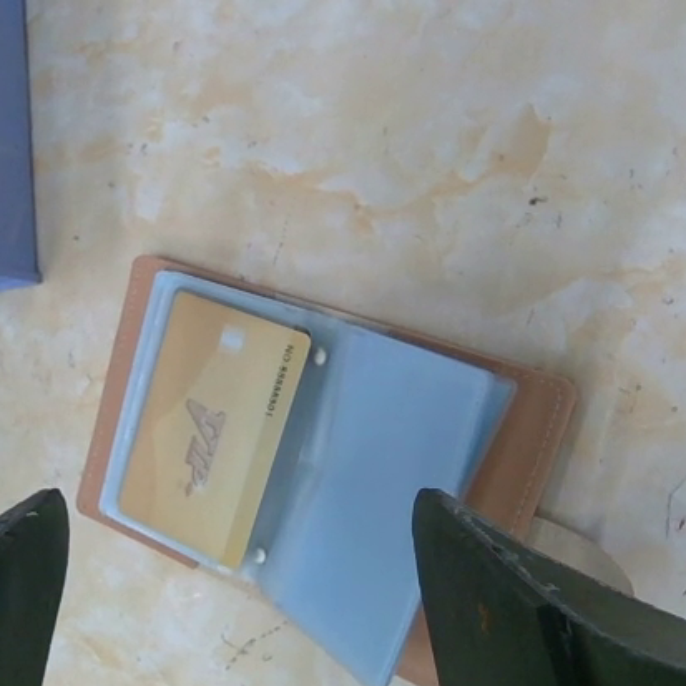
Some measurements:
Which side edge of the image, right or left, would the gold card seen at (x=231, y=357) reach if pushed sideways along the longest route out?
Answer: right
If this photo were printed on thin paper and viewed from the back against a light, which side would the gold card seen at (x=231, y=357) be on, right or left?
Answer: right
